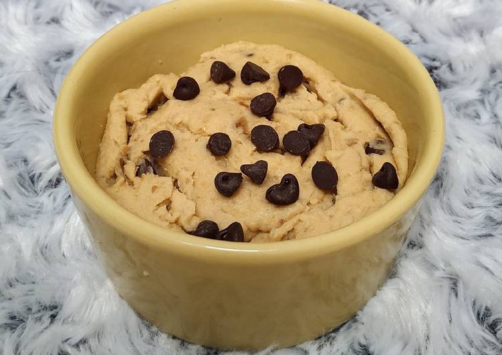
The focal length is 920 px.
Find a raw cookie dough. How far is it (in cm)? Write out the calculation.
Position in the image: (234, 119)
Edges: (101, 148), (406, 148)
Apparent span = 406 − 101 = 305 px
Actual span ≈ 9.3 cm
Distance from the camera = focal length × actual span / apparent span = 920 × 9.3 / 305 = 28.1 cm
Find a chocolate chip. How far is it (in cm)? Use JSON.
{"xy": [284, 191], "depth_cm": 26.3}
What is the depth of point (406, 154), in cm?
28.3
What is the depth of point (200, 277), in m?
0.244
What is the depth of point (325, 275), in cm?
24.8
